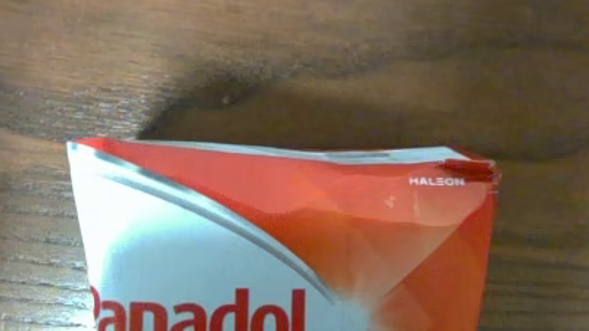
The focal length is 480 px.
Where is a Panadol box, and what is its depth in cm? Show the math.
Position in the image: (283, 286)
Endpoints: (94, 307), (480, 307)
Size in pixels = 480 - 94 = 386 px
Actual size ≈ 5.9 cm
Distance from the camera = focal length × actual size / size in pixels = 480 × 5.9 / 386 = 7.3 cm
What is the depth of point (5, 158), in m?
0.11
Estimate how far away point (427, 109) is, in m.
0.11
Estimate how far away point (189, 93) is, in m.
0.11
